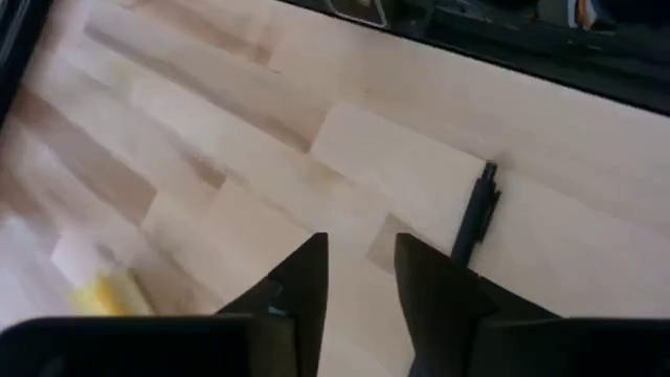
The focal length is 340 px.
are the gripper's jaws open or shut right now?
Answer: the jaws are open, with a gap between them.
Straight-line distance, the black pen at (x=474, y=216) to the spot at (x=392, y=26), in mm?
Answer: 123 millimeters
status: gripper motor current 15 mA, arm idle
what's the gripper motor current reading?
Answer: the gripper motor current is 15 mA.
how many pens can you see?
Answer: just one
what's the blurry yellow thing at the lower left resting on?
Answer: it's on the light wooden surface.
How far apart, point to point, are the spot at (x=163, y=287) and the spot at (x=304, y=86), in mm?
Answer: 191 millimeters
